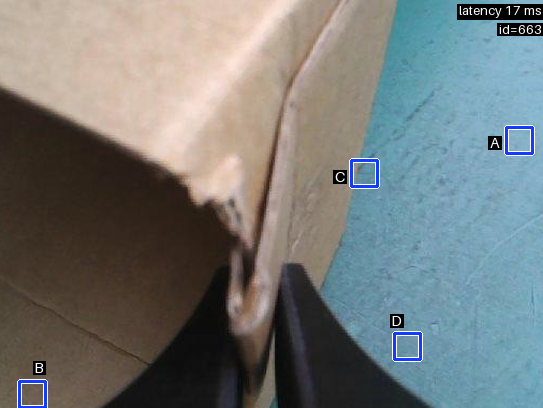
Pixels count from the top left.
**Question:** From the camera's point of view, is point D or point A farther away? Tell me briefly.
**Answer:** It's point A.

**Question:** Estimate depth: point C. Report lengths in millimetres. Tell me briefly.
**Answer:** 280 mm, roughly.

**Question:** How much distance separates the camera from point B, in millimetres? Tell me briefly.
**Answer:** 228 mm from the camera.

